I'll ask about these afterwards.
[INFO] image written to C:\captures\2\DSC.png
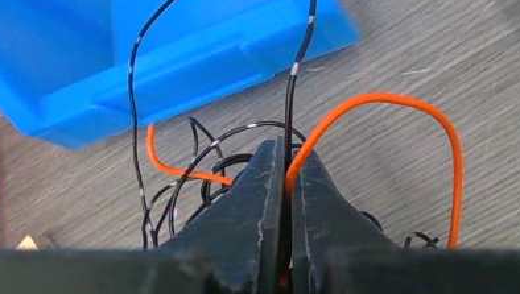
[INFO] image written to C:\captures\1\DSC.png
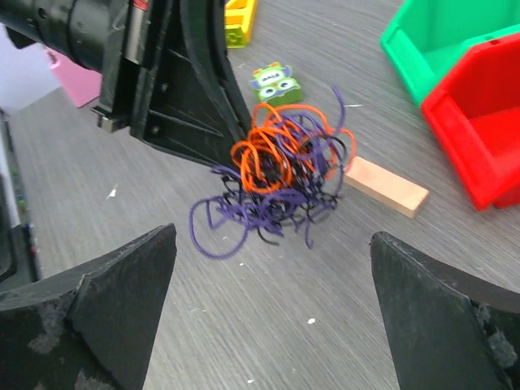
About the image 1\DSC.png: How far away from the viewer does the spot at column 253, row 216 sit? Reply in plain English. The z-distance from the camera to the spot at column 253, row 216 is 20.0 centimetres.
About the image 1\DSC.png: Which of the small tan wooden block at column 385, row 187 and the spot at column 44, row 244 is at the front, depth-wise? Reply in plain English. Of the small tan wooden block at column 385, row 187 and the spot at column 44, row 244, the one in front from the camera's view is the small tan wooden block at column 385, row 187.
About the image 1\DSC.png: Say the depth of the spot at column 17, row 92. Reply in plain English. From where the picture was taken, the spot at column 17, row 92 is about 65.2 centimetres away.
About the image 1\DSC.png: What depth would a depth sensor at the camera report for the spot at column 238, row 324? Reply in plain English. The spot at column 238, row 324 is at a depth of 28.3 centimetres.
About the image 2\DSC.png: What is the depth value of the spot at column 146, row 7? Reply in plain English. The z-distance from the camera to the spot at column 146, row 7 is 32.0 centimetres.
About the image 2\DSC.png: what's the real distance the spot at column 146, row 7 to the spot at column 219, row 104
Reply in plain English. A string stretched from the spot at column 146, row 7 to the spot at column 219, row 104 would measure 8.1 centimetres.
